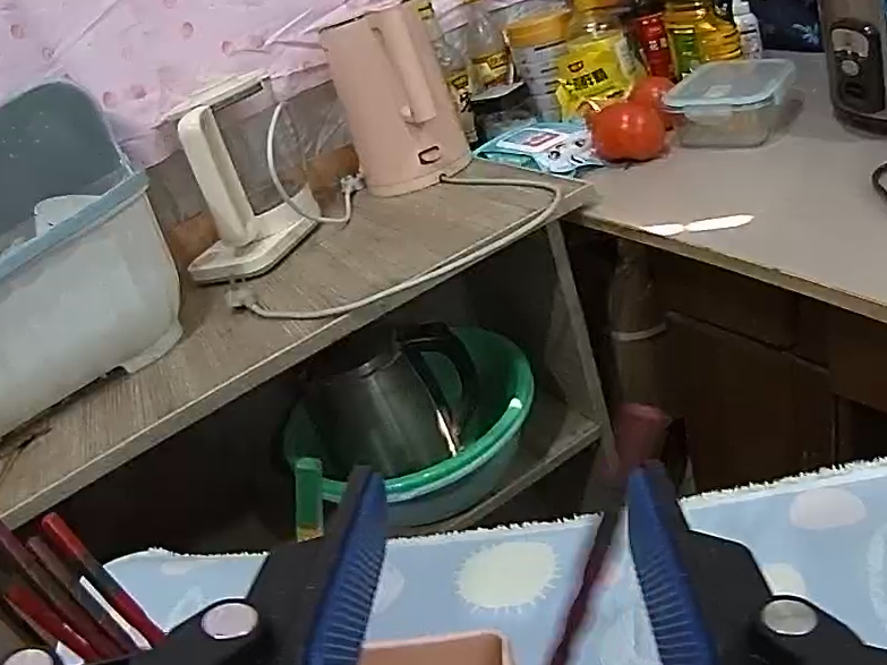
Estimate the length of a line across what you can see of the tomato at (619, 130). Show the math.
Real span ≈ 9.2 cm
Edges: (591, 133), (665, 127)
Span in pixels = sqrt((665 - 591)^2 + (133 - 127)^2) = 74 px
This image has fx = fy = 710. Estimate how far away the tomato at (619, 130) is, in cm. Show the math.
Depth = focal length * real span / span in pixels = 710 * 9.2 / 74 = 88.3 cm
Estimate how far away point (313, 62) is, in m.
0.918
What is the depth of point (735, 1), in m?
1.013
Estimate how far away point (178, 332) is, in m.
0.710
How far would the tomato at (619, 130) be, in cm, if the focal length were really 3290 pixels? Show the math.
Depth = focal length * real span / span in pixels = 3290 * 9.2 / 74 = 409.0 cm
